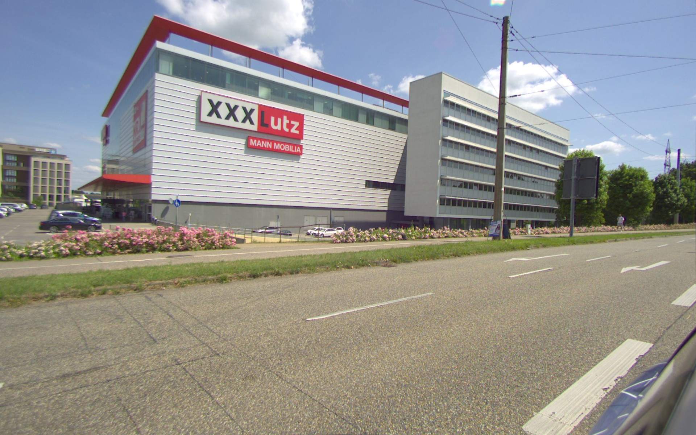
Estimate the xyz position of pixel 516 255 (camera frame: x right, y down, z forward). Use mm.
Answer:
(6677, 1566, 13915)

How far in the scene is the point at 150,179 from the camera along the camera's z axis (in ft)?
164

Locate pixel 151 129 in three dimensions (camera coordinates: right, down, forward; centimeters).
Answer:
(-2677, -1124, 5017)

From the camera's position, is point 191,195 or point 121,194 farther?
point 121,194

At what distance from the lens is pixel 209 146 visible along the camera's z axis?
54822mm

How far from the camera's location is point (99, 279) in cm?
695

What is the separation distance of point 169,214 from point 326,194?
2781 cm

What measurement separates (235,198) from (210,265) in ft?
168

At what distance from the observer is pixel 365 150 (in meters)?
74.8

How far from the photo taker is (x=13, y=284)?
6.22 meters

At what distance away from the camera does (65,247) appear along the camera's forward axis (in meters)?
10.3

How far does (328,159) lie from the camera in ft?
226

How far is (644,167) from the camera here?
42674mm

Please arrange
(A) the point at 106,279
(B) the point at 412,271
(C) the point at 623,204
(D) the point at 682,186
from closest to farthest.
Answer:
(A) the point at 106,279, (B) the point at 412,271, (C) the point at 623,204, (D) the point at 682,186

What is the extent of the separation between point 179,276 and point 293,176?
57394 mm

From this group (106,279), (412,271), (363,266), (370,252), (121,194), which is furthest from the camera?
(121,194)

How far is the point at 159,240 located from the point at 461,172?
6308 cm

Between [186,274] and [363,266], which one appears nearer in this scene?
[186,274]

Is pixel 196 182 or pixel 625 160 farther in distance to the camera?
pixel 196 182

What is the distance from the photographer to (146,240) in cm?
1232

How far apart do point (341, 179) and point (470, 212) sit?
84.4ft

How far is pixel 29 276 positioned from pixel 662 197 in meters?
65.8

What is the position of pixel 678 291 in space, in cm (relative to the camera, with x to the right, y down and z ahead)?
(679, 152, 729)
